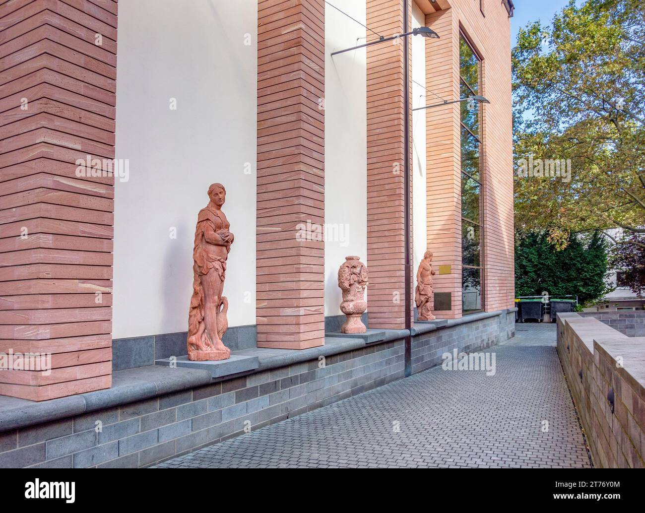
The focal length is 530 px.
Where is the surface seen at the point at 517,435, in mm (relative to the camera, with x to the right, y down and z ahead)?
(2076, 1912, 5668)

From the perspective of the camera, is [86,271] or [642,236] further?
[642,236]

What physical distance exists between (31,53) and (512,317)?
58.2 ft

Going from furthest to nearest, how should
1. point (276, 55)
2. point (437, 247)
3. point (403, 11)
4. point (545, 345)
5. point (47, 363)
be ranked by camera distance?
point (545, 345) → point (437, 247) → point (403, 11) → point (276, 55) → point (47, 363)

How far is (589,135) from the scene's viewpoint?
19.1 meters

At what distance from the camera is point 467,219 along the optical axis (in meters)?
14.6

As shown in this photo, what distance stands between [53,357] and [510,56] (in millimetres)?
20604

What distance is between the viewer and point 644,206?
60.0 feet

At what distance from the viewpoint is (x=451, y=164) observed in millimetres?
13086

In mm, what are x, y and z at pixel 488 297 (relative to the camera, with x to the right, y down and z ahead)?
(4951, 1221, 15859)

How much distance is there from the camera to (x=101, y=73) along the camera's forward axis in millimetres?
4270

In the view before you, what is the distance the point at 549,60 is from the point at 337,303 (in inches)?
643

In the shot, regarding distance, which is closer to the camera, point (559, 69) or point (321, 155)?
point (321, 155)

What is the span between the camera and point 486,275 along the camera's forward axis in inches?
623

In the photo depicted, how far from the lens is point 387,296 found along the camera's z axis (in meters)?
9.88

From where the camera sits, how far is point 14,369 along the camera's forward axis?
3758 mm

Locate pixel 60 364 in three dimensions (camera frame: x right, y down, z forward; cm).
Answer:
(-185, 76, 375)

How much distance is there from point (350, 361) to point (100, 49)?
5.26m

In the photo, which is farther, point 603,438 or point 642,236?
point 642,236

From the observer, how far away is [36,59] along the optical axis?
12.7ft

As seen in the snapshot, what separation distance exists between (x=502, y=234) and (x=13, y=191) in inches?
653

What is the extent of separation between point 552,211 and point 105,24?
737 inches

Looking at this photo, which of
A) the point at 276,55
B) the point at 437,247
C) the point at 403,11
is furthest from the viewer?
the point at 437,247
